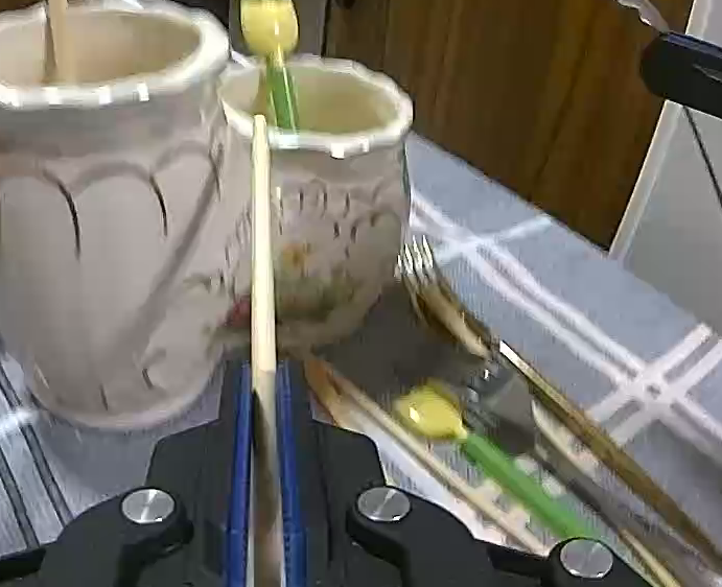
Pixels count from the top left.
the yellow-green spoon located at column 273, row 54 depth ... 24.8 centimeters
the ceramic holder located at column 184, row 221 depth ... 17.1 centimeters
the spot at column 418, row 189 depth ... 37.5 centimeters
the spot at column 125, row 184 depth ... 15.4 centimeters
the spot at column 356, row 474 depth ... 8.9 centimeters
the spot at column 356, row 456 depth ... 9.4 centimeters
